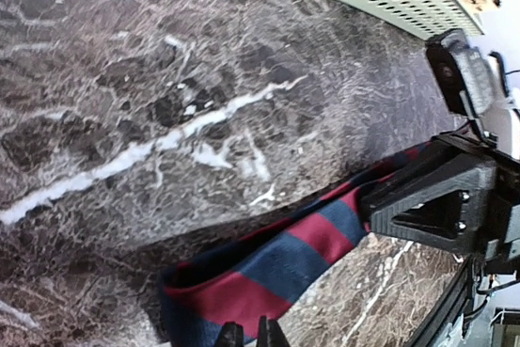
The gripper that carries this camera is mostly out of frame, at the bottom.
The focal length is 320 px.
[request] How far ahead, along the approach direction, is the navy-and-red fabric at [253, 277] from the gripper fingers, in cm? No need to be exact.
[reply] around 3 cm
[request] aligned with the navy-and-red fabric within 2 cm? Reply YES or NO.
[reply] YES
